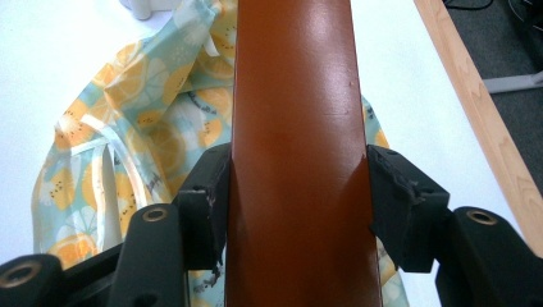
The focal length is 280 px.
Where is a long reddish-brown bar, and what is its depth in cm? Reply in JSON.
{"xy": [302, 256], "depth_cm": 7.7}
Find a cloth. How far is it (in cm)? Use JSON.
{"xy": [147, 115], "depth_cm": 21.4}
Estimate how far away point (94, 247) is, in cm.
19.4
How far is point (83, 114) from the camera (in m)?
0.22
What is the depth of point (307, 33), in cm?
10.2
